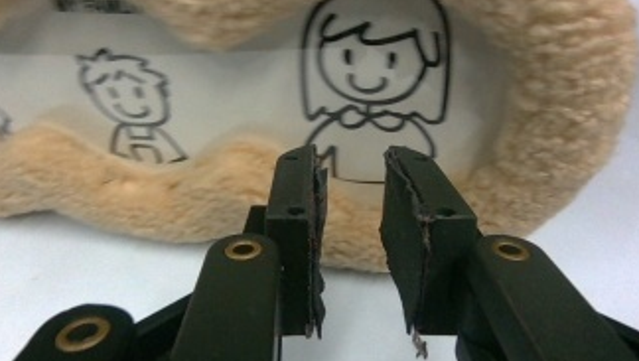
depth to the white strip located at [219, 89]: 5 in.
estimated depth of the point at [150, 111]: 6 in.
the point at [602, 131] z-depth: 4 in.
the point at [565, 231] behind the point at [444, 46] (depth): 2 in.
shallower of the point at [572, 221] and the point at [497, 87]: The point at [497, 87].
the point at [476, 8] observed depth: 4 in.
